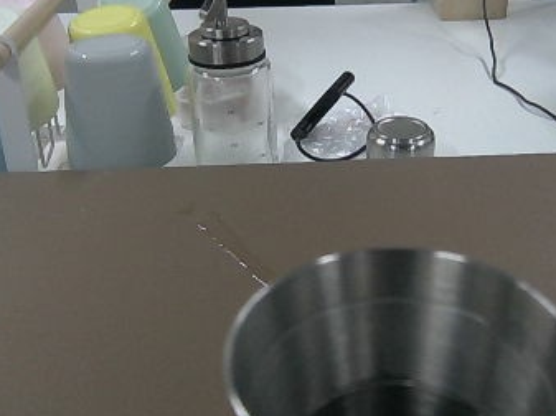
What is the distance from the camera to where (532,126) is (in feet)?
2.45

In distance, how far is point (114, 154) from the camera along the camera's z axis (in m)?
0.52

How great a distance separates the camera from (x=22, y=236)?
0.42 metres

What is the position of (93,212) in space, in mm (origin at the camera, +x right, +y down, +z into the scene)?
(-104, 2, 441)

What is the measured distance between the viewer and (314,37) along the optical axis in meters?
1.00

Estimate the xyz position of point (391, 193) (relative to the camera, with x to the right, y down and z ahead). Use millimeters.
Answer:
(66, -8, 442)

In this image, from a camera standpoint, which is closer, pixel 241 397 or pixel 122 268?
pixel 241 397

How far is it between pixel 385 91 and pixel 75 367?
0.57 metres

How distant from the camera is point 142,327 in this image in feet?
1.16

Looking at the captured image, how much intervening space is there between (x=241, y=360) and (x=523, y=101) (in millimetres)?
663

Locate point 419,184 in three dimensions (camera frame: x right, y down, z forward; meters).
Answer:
(0.084, -0.014, 0.450)

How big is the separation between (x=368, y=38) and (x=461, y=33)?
12.5 cm

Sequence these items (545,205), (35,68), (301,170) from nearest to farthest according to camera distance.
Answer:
1. (545,205)
2. (301,170)
3. (35,68)

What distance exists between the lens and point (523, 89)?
823mm

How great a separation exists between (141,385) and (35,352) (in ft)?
0.18

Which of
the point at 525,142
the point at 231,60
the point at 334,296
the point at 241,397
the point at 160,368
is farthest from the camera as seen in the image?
the point at 525,142

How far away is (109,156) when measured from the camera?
0.52 meters

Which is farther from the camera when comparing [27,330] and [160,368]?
[27,330]

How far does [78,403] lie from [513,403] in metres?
0.18

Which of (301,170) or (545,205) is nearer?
(545,205)

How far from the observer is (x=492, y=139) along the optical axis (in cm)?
72.6

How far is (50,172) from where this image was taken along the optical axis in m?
0.48

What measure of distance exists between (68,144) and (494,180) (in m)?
0.28
